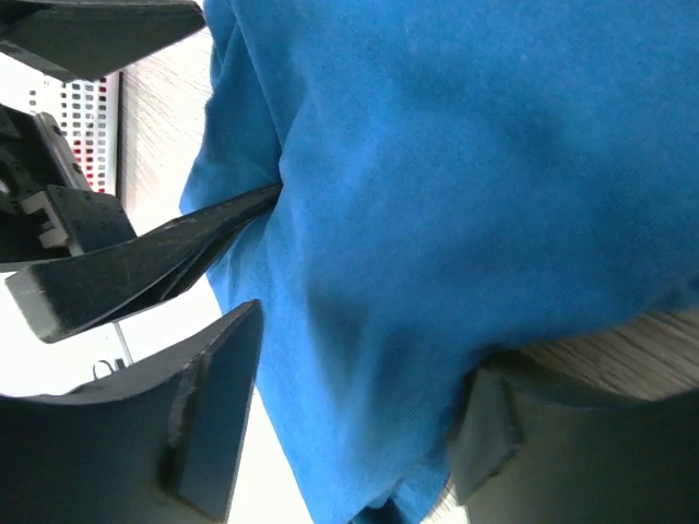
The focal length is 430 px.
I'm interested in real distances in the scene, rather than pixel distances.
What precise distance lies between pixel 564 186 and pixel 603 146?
0.40 inches

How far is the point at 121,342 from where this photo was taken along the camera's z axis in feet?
2.01

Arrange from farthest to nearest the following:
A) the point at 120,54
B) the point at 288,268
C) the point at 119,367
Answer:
the point at 119,367
the point at 120,54
the point at 288,268

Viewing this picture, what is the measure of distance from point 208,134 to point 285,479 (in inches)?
8.09

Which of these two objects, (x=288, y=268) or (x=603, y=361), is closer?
(x=603, y=361)

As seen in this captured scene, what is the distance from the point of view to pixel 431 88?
0.334 ft

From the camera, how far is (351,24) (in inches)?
4.51

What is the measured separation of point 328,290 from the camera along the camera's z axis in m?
0.14

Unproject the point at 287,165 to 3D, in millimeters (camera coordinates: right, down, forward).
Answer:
(-23, -36, 158)

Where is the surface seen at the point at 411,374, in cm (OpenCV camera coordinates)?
(1.6, 3.1, 11.6)

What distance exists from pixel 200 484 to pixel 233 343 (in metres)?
0.03

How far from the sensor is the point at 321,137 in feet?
0.46

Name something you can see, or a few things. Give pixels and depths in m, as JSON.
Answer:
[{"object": "fabric", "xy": [460, 164], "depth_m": 0.099}]

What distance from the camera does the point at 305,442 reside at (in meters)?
0.17

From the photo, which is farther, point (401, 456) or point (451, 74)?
point (401, 456)

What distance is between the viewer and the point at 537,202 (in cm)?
8.8

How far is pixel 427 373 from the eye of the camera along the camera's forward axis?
11.3 centimetres

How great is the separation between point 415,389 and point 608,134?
0.249 feet
